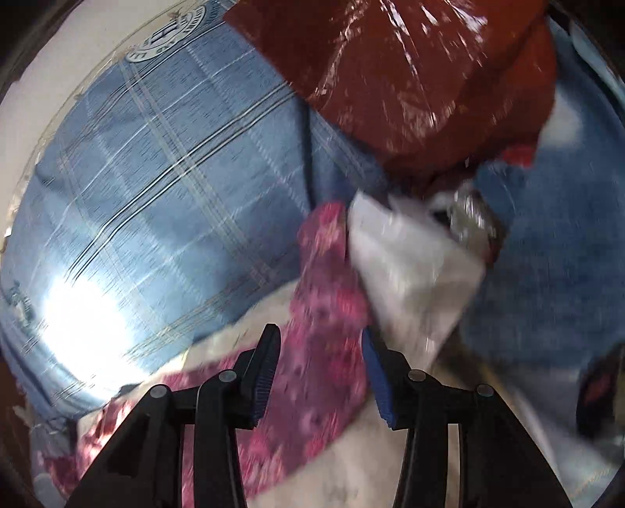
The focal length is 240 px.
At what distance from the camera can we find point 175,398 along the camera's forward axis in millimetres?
64

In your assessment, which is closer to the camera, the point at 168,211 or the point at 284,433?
the point at 284,433

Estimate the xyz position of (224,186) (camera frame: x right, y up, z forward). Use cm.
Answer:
(-9.4, 8.2, 22.1)

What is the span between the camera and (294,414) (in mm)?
155

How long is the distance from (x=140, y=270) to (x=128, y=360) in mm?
155

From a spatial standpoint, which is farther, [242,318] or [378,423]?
[242,318]

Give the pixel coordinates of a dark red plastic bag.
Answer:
(422,66)

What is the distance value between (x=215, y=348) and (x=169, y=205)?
16.3cm

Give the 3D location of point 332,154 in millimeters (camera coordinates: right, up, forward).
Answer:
(16, 119, 236)

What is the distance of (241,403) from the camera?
66mm

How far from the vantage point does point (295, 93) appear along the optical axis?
0.673ft

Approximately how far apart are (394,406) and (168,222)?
23.6 centimetres

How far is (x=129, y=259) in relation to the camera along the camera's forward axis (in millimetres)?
198

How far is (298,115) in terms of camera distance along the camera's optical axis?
215 millimetres

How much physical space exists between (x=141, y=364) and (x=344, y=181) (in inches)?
13.96

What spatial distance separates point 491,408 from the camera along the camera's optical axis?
0.052 m

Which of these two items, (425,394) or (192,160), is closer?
(425,394)

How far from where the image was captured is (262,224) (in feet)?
0.786

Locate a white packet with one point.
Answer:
(410, 266)
